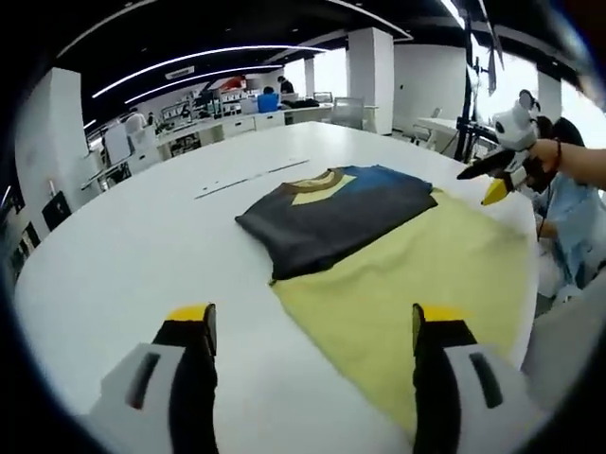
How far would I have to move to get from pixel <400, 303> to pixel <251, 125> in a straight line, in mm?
About 2437 millimetres.
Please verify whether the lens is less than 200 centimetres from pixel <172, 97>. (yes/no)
no
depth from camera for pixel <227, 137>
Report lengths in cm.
Around 199.8 centimetres.
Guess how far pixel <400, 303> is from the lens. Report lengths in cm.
Maybe 17.3 centimetres.
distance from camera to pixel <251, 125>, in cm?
I'd say 210.5 centimetres.
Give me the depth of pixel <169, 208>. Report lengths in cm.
35.3 centimetres from the camera.
